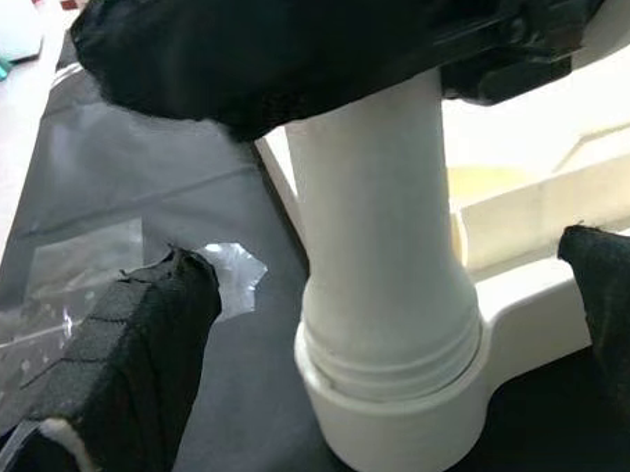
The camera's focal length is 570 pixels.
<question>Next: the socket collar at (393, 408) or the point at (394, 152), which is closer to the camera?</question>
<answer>the point at (394, 152)</answer>
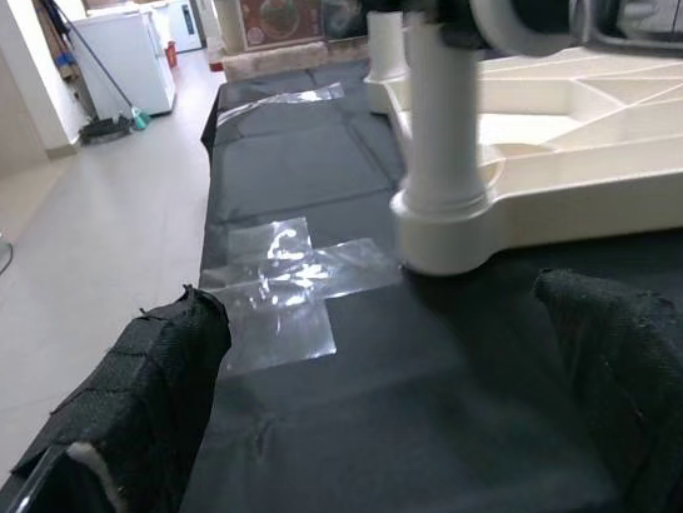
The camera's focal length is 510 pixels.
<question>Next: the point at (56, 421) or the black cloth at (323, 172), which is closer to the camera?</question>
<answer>the point at (56, 421)</answer>
